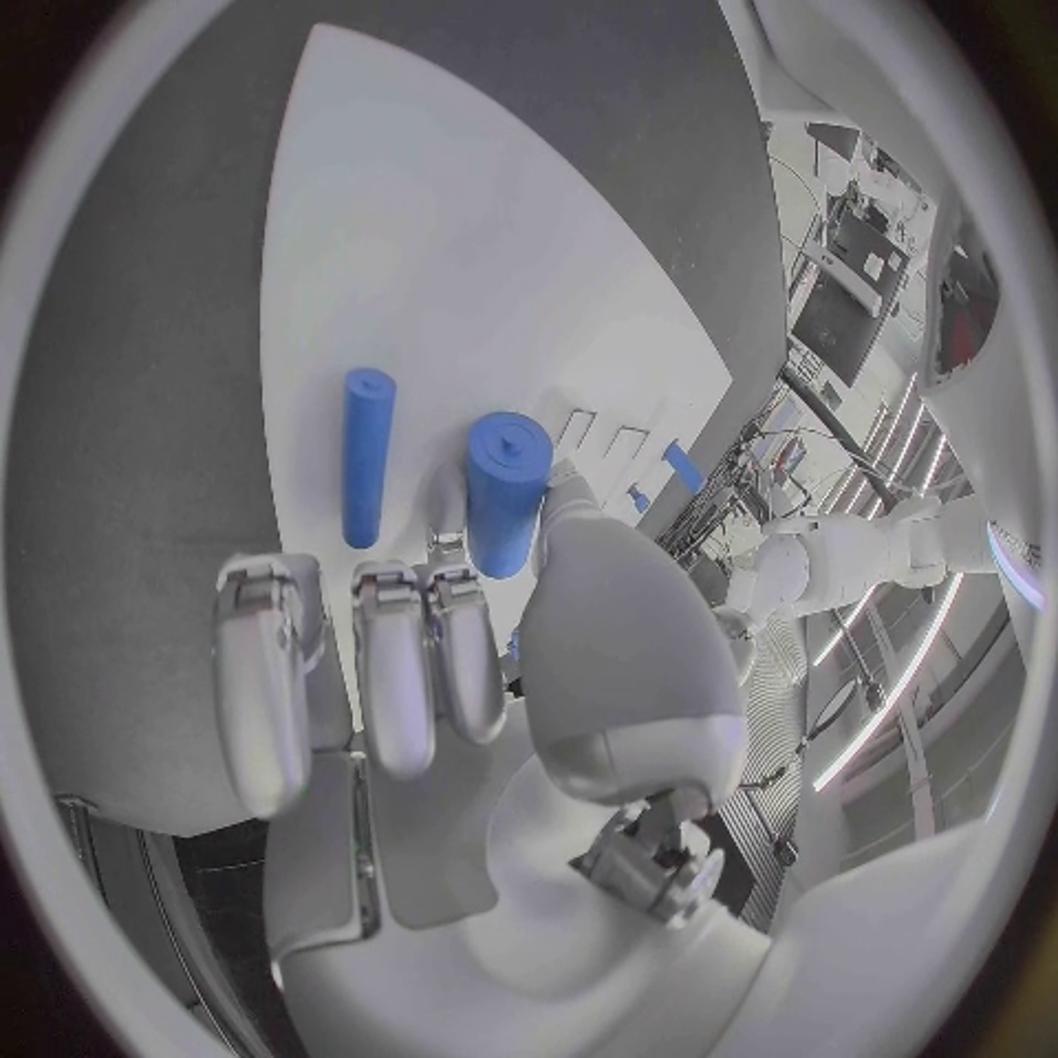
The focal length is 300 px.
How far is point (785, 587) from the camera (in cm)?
28.7
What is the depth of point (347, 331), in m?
0.068
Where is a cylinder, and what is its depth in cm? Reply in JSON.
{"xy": [369, 395], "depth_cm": 7.2}
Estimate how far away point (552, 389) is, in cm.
13.0
